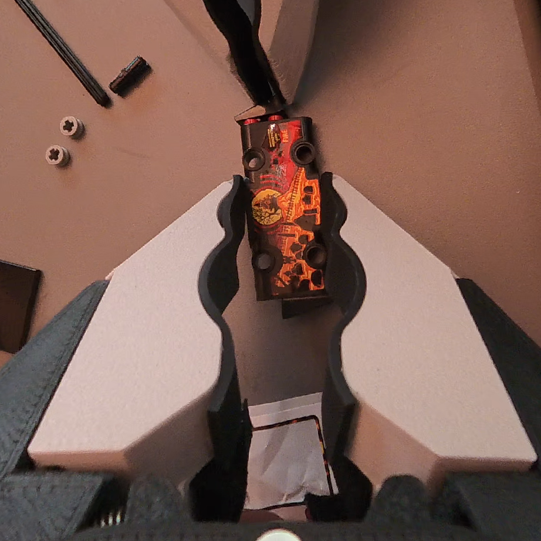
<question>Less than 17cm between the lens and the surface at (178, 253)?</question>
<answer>yes</answer>
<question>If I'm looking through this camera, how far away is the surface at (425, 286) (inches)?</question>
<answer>Looks like 3.6in.</answer>
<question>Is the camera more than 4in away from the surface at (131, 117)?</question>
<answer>yes</answer>
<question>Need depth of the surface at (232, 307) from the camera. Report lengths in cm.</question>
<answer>About 16.0cm from the camera.</answer>
